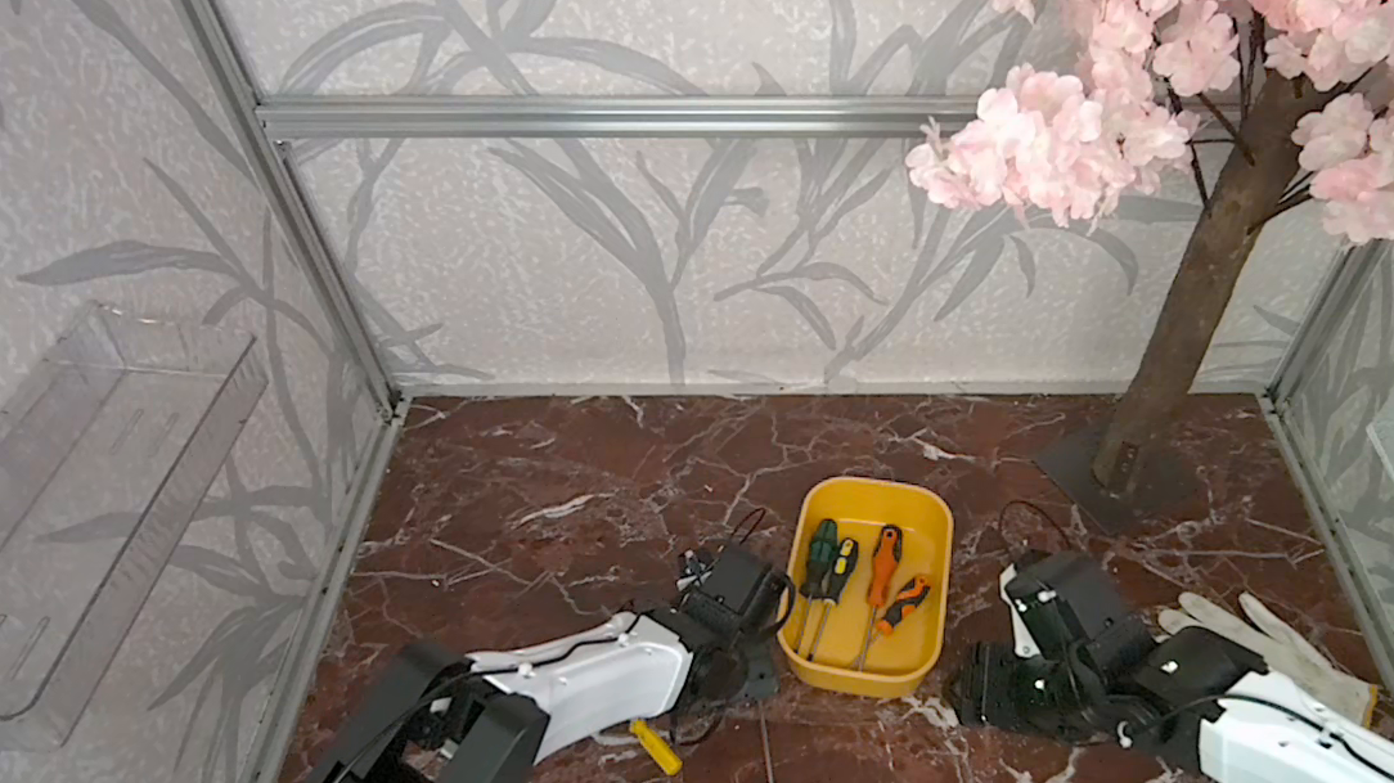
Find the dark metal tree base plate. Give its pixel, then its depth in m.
(1176, 491), 1.126 m
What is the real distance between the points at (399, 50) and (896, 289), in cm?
59.3
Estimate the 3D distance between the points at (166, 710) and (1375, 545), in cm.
128.0
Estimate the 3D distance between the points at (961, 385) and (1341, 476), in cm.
47.8
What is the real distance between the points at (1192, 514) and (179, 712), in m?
1.07
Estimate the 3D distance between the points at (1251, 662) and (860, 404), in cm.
70.4
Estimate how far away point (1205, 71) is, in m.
0.67
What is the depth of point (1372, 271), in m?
1.09
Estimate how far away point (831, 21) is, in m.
0.91
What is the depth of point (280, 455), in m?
1.05
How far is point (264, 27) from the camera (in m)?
0.90
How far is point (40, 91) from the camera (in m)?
0.72
